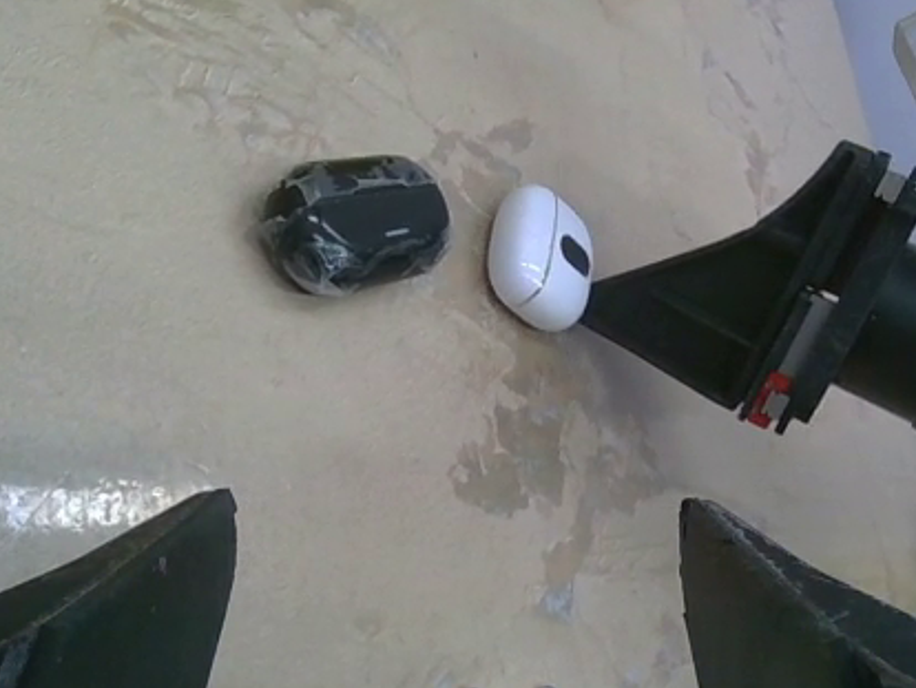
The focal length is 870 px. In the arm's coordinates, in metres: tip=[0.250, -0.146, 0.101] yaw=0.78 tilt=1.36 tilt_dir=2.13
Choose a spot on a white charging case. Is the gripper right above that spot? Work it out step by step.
White charging case: pixel (538, 253)
Spot straight below the gripper: (190, 585)
Offset right in the image ≈ 0.103 m
Offset up in the image ≈ 0.129 m
Image right, in the arm's axes = (cos(yaw), sin(yaw)) = (cos(0.78), sin(0.78)) = (0.711, 0.703)
Image up, in the arm's axes = (-sin(yaw), cos(yaw)) = (-0.703, 0.711)
Move = offset right · image right + offset up · image up = 0.103 · (0.711, 0.703) + 0.129 · (-0.703, 0.711) = (-0.017, 0.164) m
Target = tip + move = (0.250, -0.146) + (-0.017, 0.164) = (0.233, 0.018) m
Distance to move = √((-0.017)² + 0.164²) = 0.165 m
Lined up (within 0.02 m)? 0.165 ≥ 0.02, so no
